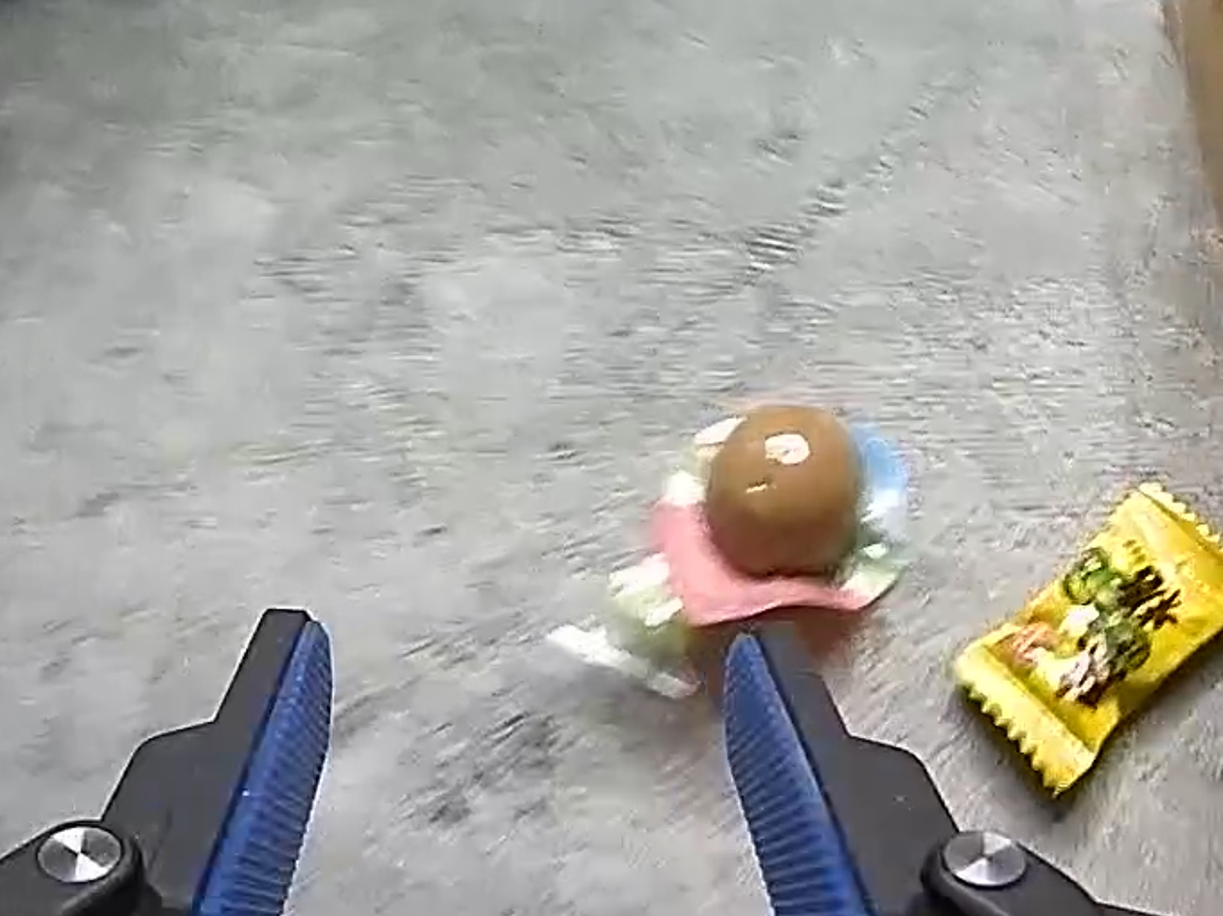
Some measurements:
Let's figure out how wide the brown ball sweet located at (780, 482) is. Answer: about 2.5 cm
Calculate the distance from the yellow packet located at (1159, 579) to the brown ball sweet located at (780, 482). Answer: about 6.4 cm
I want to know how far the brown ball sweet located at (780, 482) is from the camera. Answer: about 16.7 cm
